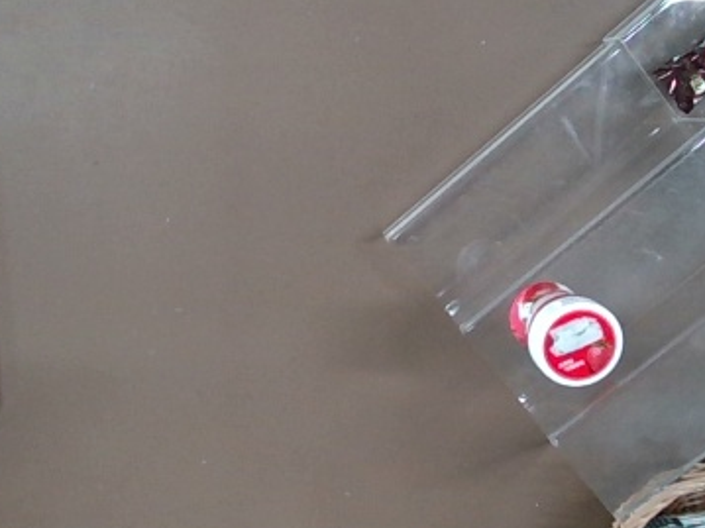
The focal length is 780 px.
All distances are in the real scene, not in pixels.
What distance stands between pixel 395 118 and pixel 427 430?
25.5 cm

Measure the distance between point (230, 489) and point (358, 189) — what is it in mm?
276

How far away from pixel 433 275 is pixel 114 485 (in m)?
0.32

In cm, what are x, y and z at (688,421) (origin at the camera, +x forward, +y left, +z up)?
(58.7, -25.0, -11.8)

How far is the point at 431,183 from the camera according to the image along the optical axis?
2.006 ft

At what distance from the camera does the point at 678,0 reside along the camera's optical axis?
0.58 m

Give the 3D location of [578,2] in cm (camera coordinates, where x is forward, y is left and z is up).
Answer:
(59.0, -16.5, 19.1)

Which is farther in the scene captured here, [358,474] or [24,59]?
[358,474]

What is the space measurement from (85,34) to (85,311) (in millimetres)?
216

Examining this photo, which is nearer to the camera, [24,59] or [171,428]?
[24,59]

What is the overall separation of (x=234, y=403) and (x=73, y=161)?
232mm

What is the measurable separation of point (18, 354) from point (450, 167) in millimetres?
383

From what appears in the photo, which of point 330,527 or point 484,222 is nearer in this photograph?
point 484,222

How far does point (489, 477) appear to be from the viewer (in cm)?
65.0

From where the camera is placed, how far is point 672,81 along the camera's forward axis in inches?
21.55

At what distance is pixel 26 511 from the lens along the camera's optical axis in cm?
65.8

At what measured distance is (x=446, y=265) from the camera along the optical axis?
62.2 cm

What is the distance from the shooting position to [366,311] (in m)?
0.63

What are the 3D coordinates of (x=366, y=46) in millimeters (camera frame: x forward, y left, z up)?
(595, -10, 164)

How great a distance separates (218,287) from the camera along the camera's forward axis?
2.053ft

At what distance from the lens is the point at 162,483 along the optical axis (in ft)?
2.14
